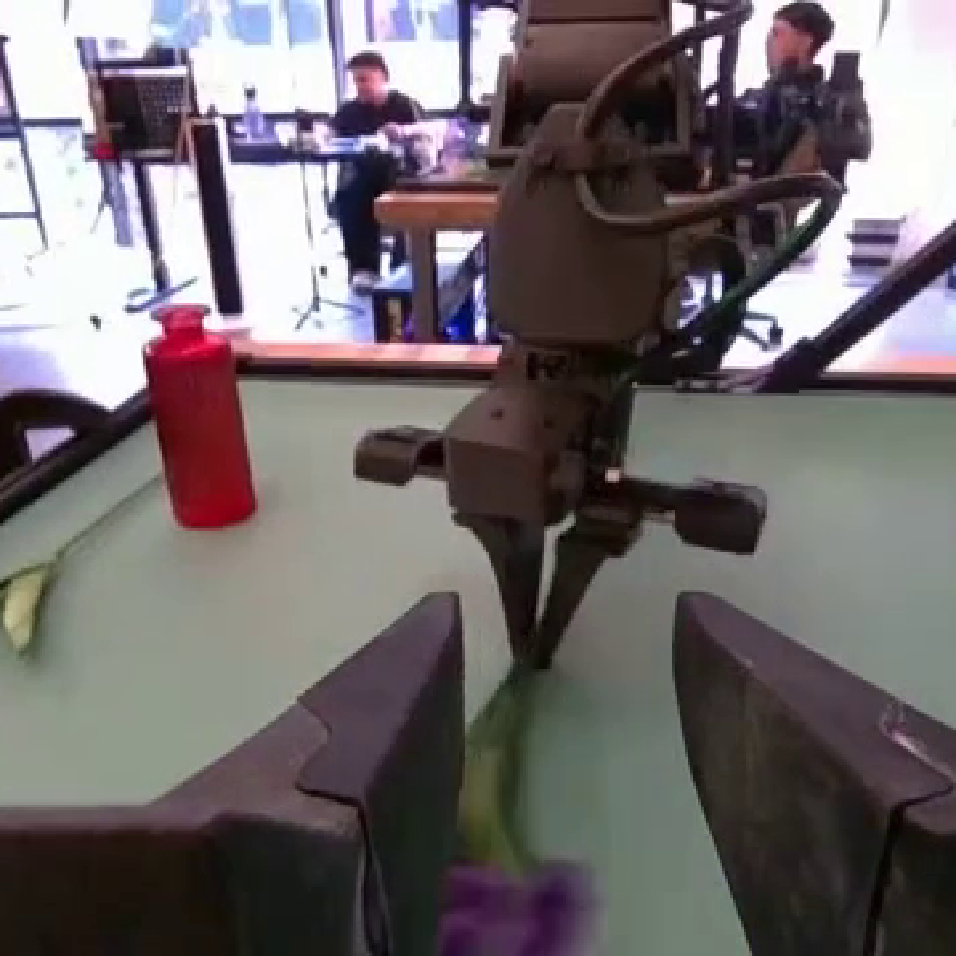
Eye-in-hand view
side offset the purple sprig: 0.4 centimeters to the left
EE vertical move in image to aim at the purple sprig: down
